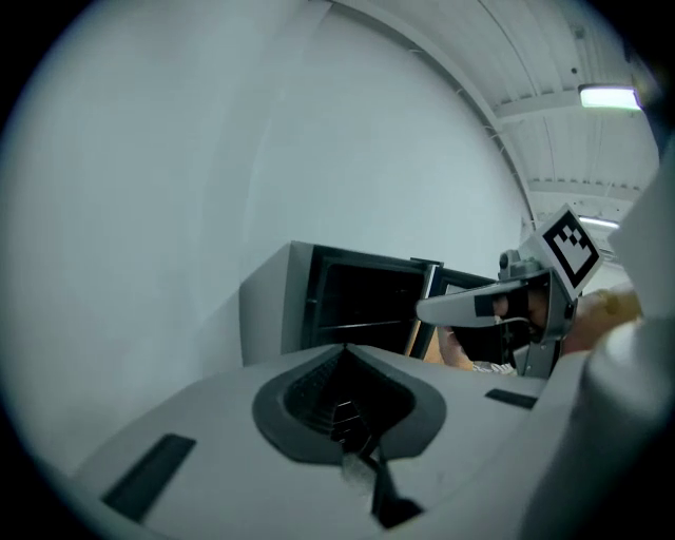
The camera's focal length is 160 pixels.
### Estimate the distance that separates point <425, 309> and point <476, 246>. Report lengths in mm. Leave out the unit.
1622

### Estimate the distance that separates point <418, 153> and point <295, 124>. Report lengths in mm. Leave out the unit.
705

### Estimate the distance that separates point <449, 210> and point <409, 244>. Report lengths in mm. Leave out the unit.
484

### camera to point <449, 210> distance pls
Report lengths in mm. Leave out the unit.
972

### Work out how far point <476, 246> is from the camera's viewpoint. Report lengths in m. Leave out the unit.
1.225

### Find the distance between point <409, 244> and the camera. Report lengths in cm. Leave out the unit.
86.6

